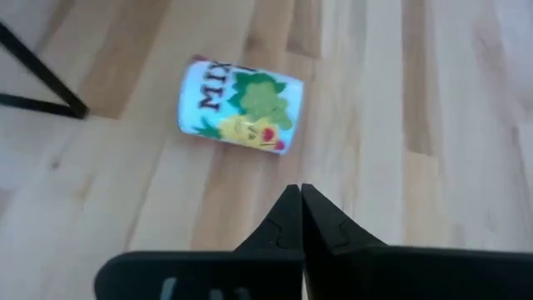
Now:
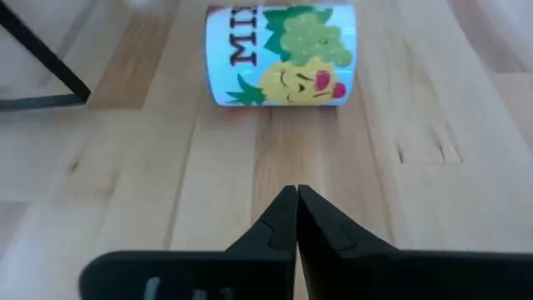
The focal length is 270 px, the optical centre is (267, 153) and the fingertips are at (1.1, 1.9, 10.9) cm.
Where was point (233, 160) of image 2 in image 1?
[189, 181]
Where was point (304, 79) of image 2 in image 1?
[253, 131]
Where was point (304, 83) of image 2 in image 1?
[253, 134]
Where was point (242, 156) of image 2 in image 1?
[196, 181]
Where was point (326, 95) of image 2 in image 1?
[270, 145]
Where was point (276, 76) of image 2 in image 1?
[232, 124]
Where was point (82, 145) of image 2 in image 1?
[62, 146]
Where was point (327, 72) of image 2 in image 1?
[272, 130]
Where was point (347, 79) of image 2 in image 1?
[287, 138]
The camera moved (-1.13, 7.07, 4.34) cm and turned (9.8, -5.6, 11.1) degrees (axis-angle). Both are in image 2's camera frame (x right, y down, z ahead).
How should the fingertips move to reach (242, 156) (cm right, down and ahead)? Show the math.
Match in image 1: (196, 181)
Lens distortion: small
Corrected for the turn = (196, 181) rotated by (-9.8, 5.6, -11.1) degrees = (233, 239)
Disparity in y = 239 − 156 = 83 px
Pixels from centre = 239 − 153 = 86 px
Depth = (focal length × move down − pixels from centre × move ahead) ÷ disparity = (270 × 7.07 − 86 × 4.34) ÷ 83 = (1908.9 − 373.24) ÷ 83 = 1535.66 ÷ 83 = 18.5 cm
Right of the camera = (x − centre x) × depth ÷ focal length = (242 − 267) × 18.5 ÷ 270 = -1.7 cm
Down from the camera = (y − centre y) × depth ÷ focal length = (156 − 153) × 18.5 ÷ 270 = 0.2 cm
Offset = (right, down, depth) − fingertips = (-1.7, 0.2, 18.5) − (1.1, 1.9, 10.9) = (-2.8, -1.7, 7.6) cm
If I closed now, would that point be between the fingertips? no
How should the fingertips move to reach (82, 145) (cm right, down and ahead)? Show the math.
Match in image 1: (62, 146)
Lens distortion: small
Corrected for the turn = (62, 146) rotated by (-9.8, 5.6, -11.1) degrees = (104, 227)
Disparity in y = 227 − 145 = 82 px
Pixels from centre = 227 − 153 = 74 px
Depth = (focal length × move down − pixels from centre × move ahead) ÷ disparity = (270 × 7.07 − 74 × 4.34) ÷ 82 = (1908.9 − 321.16) ÷ 82 = 1587.74 ÷ 82 = 19.4 cm
Right of the camera = (x − centre x) × depth ÷ focal length = (82 − 267) × 19.4 ÷ 270 = -13.3 cm
Down from the camera = (y − centre y) × depth ÷ focal length = (145 − 153) × 19.4 ÷ 270 = -0.6 cm
Offset = (right, down, depth) − fingertips = (-13.3, -0.6, 19.4) − (1.1, 1.9, 10.9) = (-14.4, -2.5, 8.5) cm
If I closed now, would that point be between the fingertips? no
